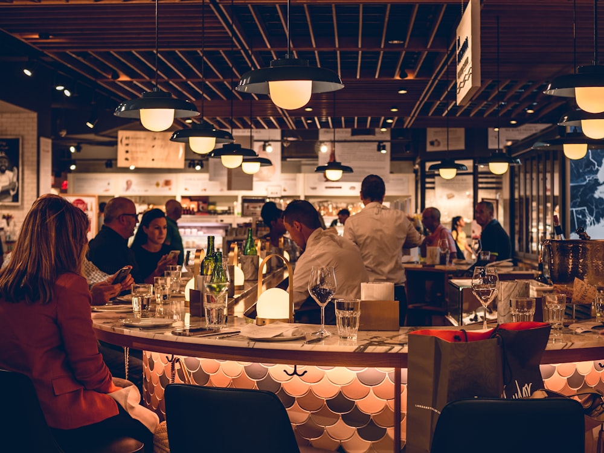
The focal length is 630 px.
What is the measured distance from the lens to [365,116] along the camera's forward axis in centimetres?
1057

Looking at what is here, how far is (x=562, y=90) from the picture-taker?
11.6ft

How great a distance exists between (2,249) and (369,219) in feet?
15.5

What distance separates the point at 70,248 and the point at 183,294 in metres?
1.84

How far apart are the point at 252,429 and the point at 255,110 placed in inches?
350

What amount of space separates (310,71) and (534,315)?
155 centimetres

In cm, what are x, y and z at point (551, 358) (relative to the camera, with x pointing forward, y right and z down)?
(268, 106, 56)

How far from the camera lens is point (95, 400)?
2.50 metres

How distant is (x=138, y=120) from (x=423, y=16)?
8.47 m

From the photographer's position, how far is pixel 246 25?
21.4ft

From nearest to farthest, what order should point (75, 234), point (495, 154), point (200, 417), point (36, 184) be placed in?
point (200, 417), point (75, 234), point (495, 154), point (36, 184)

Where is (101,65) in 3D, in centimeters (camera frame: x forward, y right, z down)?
(776, -247, -198)

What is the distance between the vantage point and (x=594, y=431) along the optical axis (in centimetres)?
259

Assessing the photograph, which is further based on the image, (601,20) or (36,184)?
(36,184)

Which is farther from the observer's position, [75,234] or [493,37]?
[493,37]

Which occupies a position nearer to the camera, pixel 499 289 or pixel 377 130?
pixel 499 289

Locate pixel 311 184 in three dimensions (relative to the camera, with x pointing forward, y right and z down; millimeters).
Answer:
(14789, 234, -984)

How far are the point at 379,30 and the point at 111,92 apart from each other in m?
6.75

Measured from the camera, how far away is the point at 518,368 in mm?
2049

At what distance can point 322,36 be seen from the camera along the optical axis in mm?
7066

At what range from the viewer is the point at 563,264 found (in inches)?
140

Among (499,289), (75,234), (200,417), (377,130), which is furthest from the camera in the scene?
(377,130)

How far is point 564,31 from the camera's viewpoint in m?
6.07
